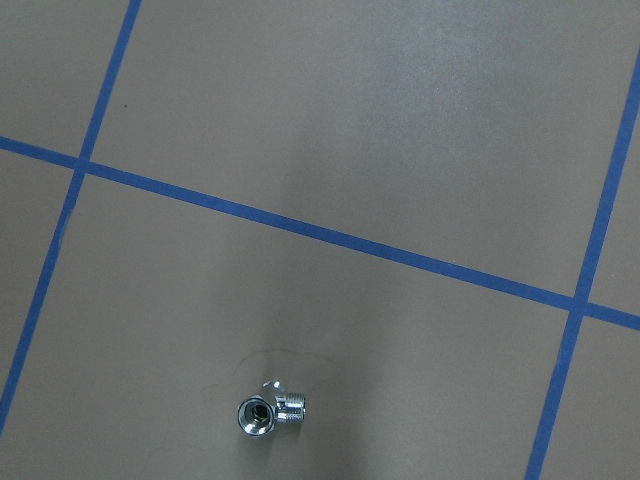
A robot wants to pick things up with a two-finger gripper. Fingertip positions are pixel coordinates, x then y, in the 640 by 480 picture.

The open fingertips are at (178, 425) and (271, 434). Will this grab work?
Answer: No

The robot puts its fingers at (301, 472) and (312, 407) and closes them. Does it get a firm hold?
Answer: No

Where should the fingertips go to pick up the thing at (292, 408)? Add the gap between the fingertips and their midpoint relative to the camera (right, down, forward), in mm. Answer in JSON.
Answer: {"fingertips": [[271, 438], [281, 374]], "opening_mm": 44, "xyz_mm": [-31, 118, 323]}

